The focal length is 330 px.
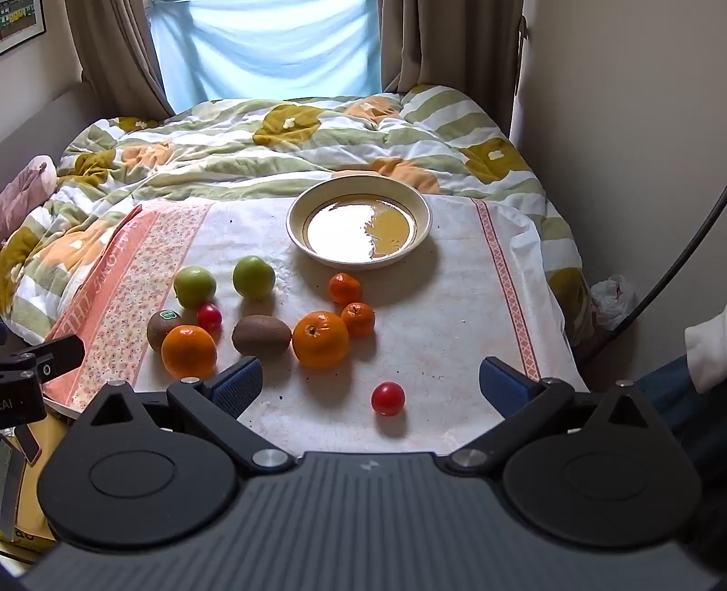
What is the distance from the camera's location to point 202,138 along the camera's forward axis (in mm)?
1100

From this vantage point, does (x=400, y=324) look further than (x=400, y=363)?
Yes

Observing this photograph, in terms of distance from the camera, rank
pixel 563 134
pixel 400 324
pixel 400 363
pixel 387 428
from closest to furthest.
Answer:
pixel 387 428 → pixel 400 363 → pixel 400 324 → pixel 563 134

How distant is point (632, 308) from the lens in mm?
670

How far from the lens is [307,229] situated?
0.48 meters

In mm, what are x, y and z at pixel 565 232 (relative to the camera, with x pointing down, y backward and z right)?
(-110, -696, 466)

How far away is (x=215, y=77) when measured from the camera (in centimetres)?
139.2

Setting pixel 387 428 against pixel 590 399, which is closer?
pixel 590 399

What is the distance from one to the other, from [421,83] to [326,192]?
39.54 inches

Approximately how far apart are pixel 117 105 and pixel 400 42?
4.750ft

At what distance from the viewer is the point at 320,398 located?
324 millimetres

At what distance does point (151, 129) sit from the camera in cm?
122.3

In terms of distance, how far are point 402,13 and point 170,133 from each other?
3.570ft

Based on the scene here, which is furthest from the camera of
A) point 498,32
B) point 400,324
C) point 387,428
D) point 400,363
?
point 498,32

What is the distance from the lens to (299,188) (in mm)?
856

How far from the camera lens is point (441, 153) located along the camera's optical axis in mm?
920

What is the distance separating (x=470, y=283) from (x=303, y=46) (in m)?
1.52

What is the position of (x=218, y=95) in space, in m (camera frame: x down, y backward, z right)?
(-0.964, -1.465, -0.780)

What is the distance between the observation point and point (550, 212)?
0.74 m

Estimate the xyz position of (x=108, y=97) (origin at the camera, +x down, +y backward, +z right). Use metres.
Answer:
(-0.952, -1.188, -1.357)

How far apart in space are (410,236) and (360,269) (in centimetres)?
9.6

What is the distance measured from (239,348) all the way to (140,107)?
1.72m
